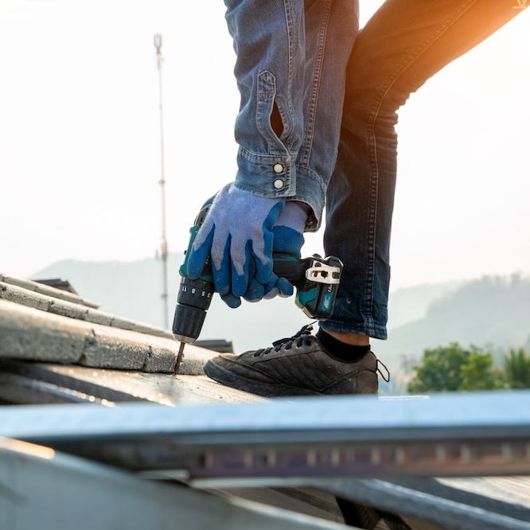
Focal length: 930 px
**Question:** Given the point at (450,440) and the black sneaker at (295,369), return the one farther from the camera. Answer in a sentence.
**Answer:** For the point at (450,440) versus the black sneaker at (295,369), the deeper object is the black sneaker at (295,369).

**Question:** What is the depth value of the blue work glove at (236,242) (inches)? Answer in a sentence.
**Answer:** Seen from the camera, the blue work glove at (236,242) lies at a depth of 53 in.

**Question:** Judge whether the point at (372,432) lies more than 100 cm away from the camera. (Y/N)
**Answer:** N

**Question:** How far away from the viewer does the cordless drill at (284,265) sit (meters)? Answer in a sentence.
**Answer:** Measured from the camera, the cordless drill at (284,265) is 1.44 m away.

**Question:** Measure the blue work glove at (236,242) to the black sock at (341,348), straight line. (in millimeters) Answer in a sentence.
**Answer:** The straight-line distance between the blue work glove at (236,242) and the black sock at (341,348) is 298 mm.

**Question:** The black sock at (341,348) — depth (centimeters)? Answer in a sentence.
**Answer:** The camera sees the black sock at (341,348) at a depth of 153 cm.

